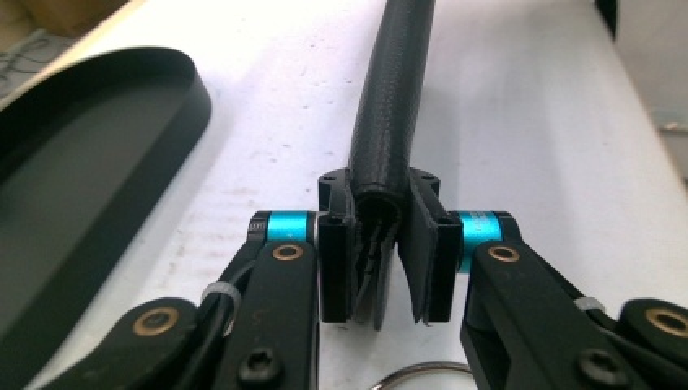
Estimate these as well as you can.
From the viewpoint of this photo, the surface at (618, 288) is 15.4 centimetres away.
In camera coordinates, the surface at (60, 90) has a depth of 30.0 centimetres.
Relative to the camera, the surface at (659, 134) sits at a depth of 20.6 centimetres.
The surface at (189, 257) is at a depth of 19.7 centimetres.
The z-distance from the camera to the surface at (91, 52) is 38.3 centimetres.
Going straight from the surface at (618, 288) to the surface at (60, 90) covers 41.3 centimetres.
